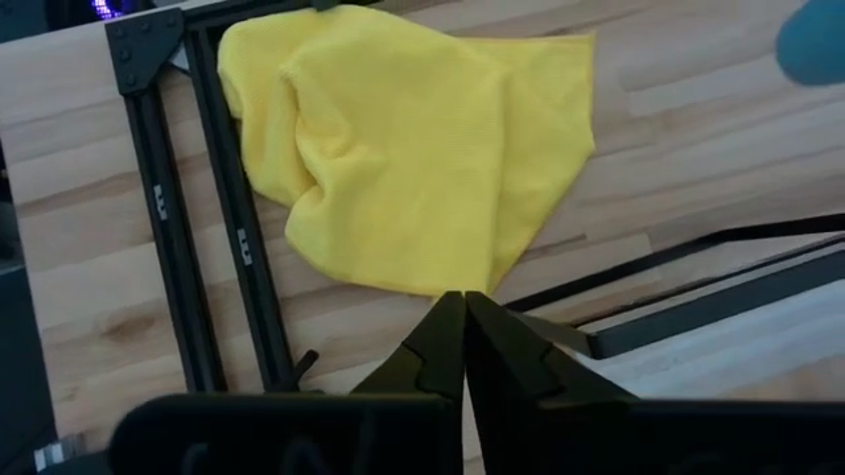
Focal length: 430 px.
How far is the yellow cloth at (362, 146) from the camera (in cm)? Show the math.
Physical span ≈ 26.8 cm
Edges: (242, 131), (576, 174)
Span in pixels = √((576 − 242)² + (174 − 131)²) = 337 px
Depth = focal length × physical span ÷ span in pixels = 430 × 26.8 ÷ 337 = 34.2 cm
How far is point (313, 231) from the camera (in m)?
0.316
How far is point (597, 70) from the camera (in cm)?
36.9
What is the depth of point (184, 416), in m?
0.035
